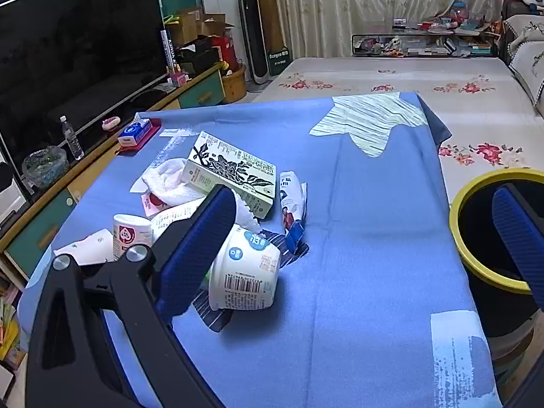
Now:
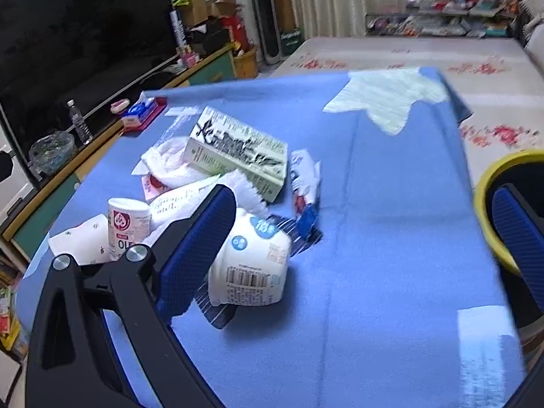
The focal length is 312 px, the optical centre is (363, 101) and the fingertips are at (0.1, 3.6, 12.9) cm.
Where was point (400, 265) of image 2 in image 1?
[378, 275]
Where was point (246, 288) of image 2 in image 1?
[242, 293]
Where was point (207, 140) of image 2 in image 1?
[204, 163]
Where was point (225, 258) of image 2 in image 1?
[223, 267]
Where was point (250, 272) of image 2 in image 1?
[245, 278]
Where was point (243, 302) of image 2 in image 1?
[239, 306]
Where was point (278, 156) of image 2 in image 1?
[268, 177]
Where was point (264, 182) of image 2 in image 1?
[255, 201]
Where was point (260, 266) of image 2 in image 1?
[254, 274]
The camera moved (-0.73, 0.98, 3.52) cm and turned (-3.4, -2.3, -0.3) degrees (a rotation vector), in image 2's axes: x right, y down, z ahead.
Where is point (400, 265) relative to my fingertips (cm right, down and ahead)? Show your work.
In image 1: (378, 275)
Lens distortion: too large to triangulate
Depth ≈ 25.5 cm
Right of the camera ≈ 3.3 cm
Down from the camera ≈ 14.9 cm
Offset = (right, down, depth) - fingertips = (3.3, 14.9, 25.5) - (0.1, 3.6, 12.9) = (3.2, 11.3, 12.6) cm
Between the fingers? no
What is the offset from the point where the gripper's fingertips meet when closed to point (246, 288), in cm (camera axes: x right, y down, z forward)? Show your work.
In image 1: (242, 293)
Lens distortion: too large to triangulate
Depth ≈ 18.9 cm
Right of the camera ≈ -8.7 cm
Down from the camera ≈ 13.9 cm
Offset = (right, down, depth) - fingertips = (-8.7, 13.9, 18.9) - (0.1, 3.6, 12.9) = (-8.8, 10.3, 6.0) cm
Between the fingers? no
